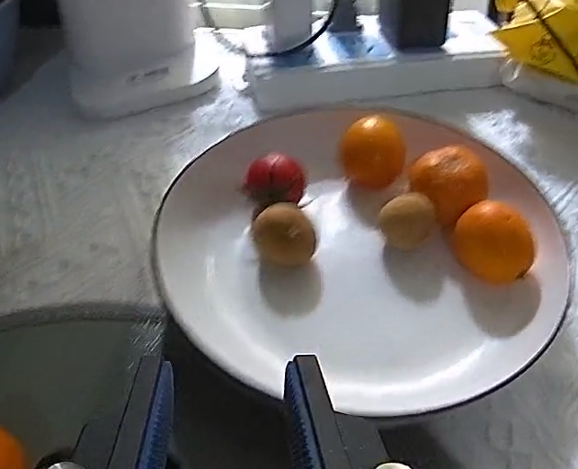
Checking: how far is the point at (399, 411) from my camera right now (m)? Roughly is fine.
0.17
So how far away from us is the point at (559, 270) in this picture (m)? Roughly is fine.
0.21
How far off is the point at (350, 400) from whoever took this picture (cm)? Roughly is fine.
19
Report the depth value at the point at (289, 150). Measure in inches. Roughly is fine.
11
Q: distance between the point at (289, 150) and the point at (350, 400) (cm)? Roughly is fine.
14
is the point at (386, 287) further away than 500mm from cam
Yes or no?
No.
